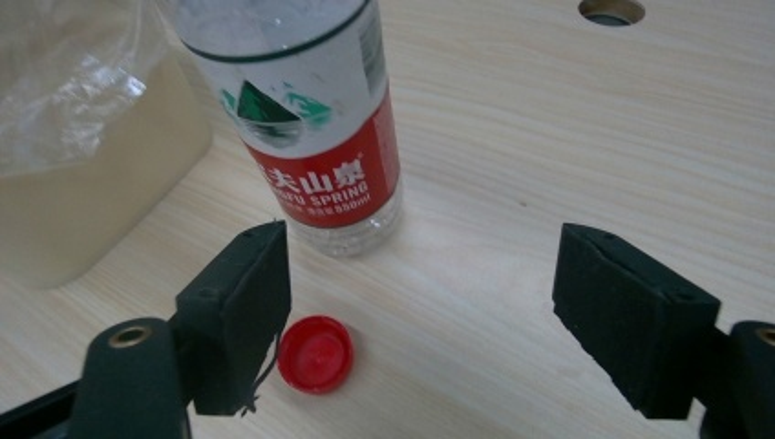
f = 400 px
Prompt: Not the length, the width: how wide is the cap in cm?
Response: Best guess: 3.4 cm.

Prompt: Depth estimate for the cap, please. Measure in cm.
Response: 18.0 cm from the camera.

